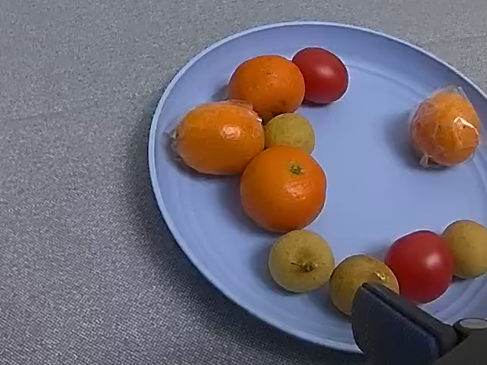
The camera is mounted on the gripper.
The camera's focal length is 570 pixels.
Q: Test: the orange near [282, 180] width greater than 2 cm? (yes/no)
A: Yes
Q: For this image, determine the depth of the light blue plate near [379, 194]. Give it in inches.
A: 10.7 in
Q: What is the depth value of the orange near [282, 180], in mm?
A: 239 mm
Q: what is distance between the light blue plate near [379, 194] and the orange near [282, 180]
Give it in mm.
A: 66 mm
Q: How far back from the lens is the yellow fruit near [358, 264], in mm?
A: 219 mm
